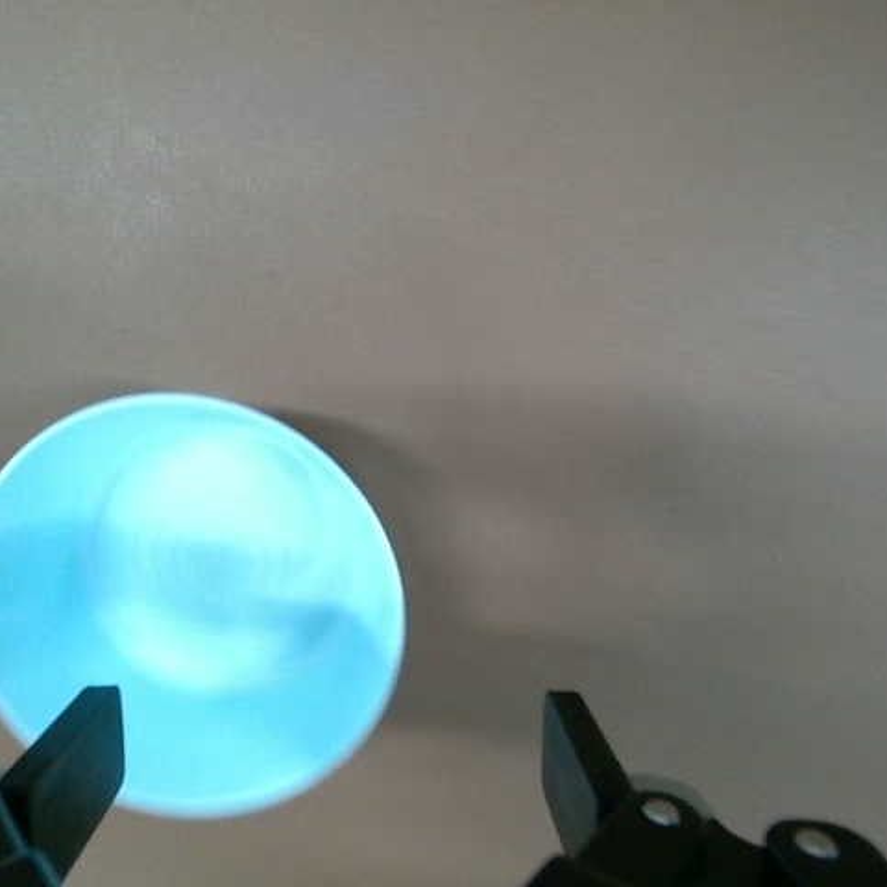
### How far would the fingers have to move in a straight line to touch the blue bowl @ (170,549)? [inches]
3.6

